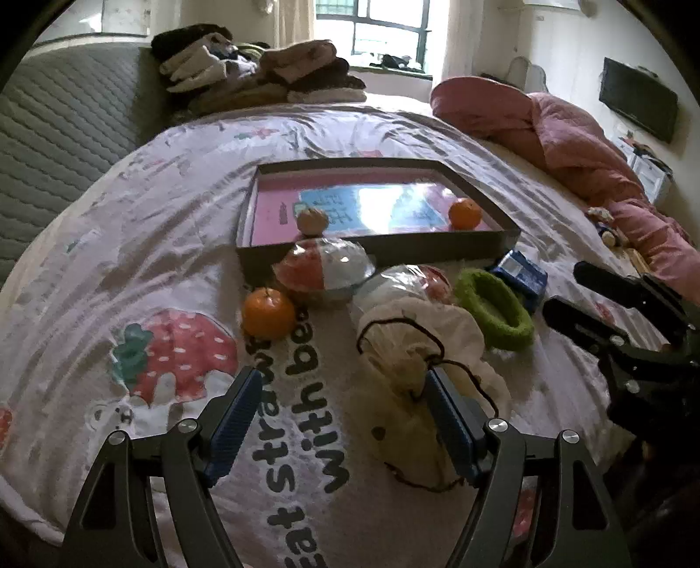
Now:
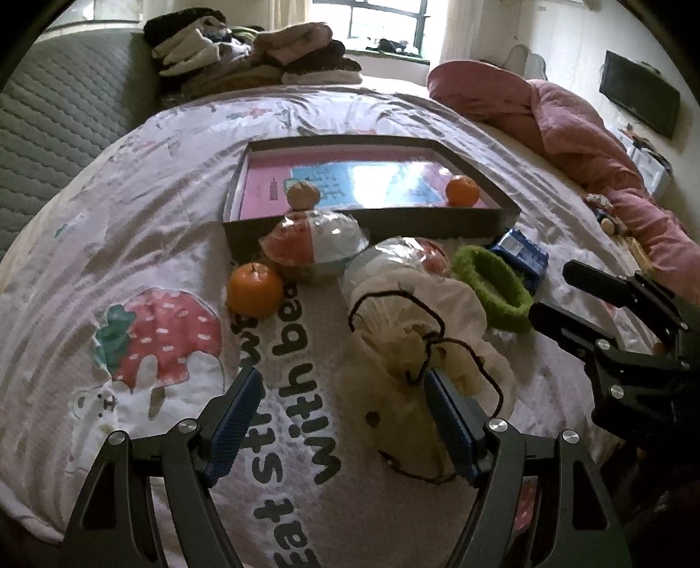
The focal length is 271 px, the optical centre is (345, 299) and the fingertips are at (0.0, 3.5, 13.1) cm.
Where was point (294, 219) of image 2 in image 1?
[304, 246]
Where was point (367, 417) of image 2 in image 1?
[373, 431]
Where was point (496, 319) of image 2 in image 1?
[496, 339]
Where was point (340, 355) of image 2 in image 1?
[349, 375]
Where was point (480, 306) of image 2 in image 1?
[478, 330]
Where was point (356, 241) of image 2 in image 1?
[363, 268]
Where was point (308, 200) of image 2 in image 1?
[317, 227]
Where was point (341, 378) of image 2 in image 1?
[350, 396]
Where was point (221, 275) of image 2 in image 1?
[235, 298]
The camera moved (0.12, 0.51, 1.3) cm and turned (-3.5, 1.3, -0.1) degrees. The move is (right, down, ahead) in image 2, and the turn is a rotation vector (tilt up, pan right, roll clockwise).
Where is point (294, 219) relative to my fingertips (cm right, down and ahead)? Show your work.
In image 1: (304, 246)
Lens distortion: small
With the camera's turn undone = (304, 246) rotated by (3.5, -1.3, 0.1) degrees = (297, 228)
Shift in y = 228 - 219 = 9 px, too small to triangulate
Depth by eye: about 18.1 cm
Right of the camera: about -3.6 cm
Down from the camera: about -5.6 cm
From the fingertips = (right, down, depth) - fingertips = (-3.6, -5.6, 18.1) - (0.0, 3.5, 13.1) = (-3.6, -9.1, 5.0) cm
Between the fingers? no
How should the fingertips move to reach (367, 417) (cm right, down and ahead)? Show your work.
In image 1: (373, 431)
Lens distortion: small
With the camera's turn undone = (373, 431) rotated by (3.5, -1.3, 0.1) degrees = (366, 411)
Shift in y = 411 - 417 = -6 px, too small to triangulate
Depth by eye: about 12.0 cm
Right of the camera: about 1.0 cm
Down from the camera: about 5.6 cm
From the fingertips = (right, down, depth) - fingertips = (1.0, 5.6, 12.0) - (0.0, 3.5, 13.1) = (1.0, 2.1, -1.1) cm
Between the fingers? maybe
